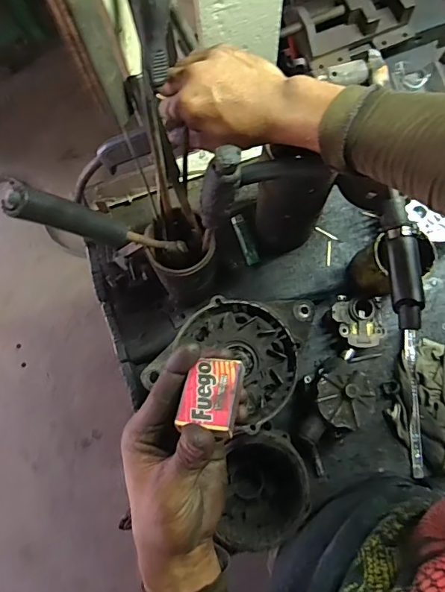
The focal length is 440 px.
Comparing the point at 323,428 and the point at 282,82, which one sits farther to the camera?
the point at 323,428

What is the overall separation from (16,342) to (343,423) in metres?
1.330

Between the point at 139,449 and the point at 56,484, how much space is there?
1338 millimetres

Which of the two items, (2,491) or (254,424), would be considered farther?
(2,491)

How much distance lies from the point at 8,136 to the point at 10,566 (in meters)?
1.580

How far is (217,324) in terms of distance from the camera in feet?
1.477

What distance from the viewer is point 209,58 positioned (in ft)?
1.220

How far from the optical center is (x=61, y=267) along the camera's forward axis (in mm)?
1649

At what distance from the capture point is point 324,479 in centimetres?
61.9

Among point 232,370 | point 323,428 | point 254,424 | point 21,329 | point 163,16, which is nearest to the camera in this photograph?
point 232,370

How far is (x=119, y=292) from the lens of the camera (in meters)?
0.662

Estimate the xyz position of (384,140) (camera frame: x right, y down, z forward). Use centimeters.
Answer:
(11.3, -10.9, 31.0)

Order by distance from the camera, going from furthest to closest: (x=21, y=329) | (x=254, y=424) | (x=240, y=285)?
(x=21, y=329), (x=240, y=285), (x=254, y=424)

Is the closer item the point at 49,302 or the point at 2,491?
the point at 2,491

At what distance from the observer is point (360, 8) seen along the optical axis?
882 mm

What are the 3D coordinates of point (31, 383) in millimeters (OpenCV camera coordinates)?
(-648, 298, 1507)

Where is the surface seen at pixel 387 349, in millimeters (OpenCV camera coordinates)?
(241, 78, 646)

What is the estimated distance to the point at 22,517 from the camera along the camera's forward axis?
141.8cm

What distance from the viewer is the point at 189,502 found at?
29.8cm

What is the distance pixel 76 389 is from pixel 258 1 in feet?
4.351

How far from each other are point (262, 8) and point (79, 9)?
447 mm

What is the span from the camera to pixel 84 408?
5.133ft

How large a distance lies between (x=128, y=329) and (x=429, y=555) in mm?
480
